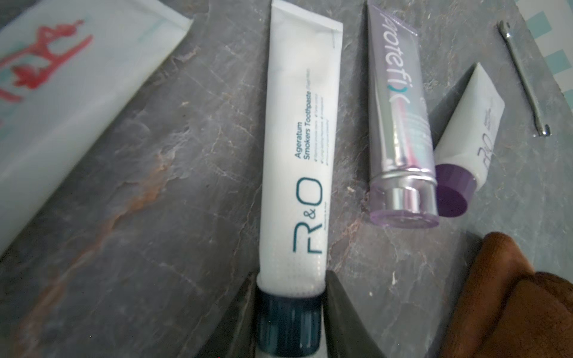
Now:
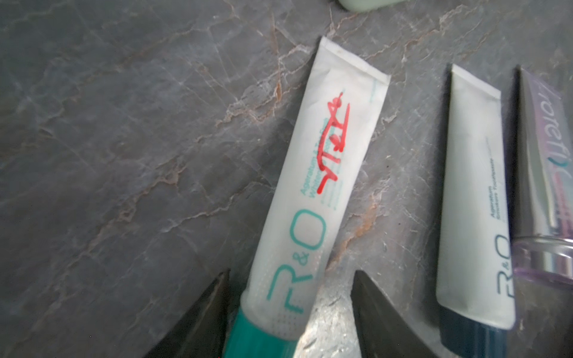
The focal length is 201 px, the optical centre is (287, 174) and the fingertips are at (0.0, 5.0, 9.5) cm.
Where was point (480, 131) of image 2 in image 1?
[300, 63]
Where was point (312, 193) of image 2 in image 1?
out of view
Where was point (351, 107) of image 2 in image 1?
[94, 40]
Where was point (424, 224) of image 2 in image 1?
[248, 182]
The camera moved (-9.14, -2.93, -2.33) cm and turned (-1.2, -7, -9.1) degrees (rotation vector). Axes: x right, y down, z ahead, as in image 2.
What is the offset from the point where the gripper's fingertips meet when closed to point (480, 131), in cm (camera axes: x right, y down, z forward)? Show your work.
In image 1: (300, 63)
Lens distortion: small
Corrected for the turn = (300, 63) rotated by (1.2, 7, 9.1) degrees = (344, 61)
Parallax in x = 344 - 480 = -136 px
Pixels from centre = 344 - 287 = 57 px
Depth = (focal length * move right - pixels from centre * move ahead) / parallax = (201 * (-9.14) - 57 * (-2.33)) / (-136) = (-1837.14 - (-132.81)) / (-136) = -1704.33 / (-136) = 12.5 cm
Right of the camera = (x - centre x) * depth / focal length = (480 - 287) * 12.5 / 201 = 12.0 cm
Down from the camera = (y - centre y) * depth / focal length = (131 - 174) * 12.5 / 201 = -2.7 cm
From the fingertips = (right, down, depth) - fingertips = (12.0, -2.7, 12.5) - (0.0, 5.0, 9.5) = (12.0, -7.7, 3.0) cm
Would closing now pinch that exact spot? no
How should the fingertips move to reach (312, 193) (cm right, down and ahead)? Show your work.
In image 1: out of view, so can't triangulate
Depth by eye ~ 8.7 cm
Right of the camera = (x - centre x) * depth / focal length = (312 - 287) * 8.7 / 201 = 1.1 cm
Down from the camera = (y - centre y) * depth / focal length = (193 - 174) * 8.7 / 201 = 0.8 cm
From the fingertips = (right, down, depth) - fingertips = (1.1, 0.8, 8.7) - (0.0, 5.0, 9.5) = (1.1, -4.2, -0.8) cm
Would closing now pinch that exact spot? no
